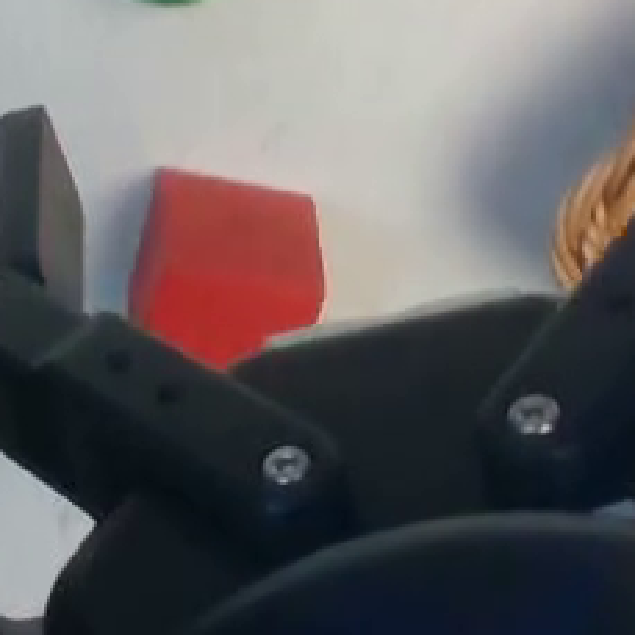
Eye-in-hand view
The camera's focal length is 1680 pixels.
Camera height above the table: 17.1 inches
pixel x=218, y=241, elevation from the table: 1.3 inches
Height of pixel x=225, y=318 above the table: 2.0 inches
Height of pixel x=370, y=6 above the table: 0.0 inches
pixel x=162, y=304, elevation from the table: 2.0 inches
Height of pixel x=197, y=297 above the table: 2.0 inches
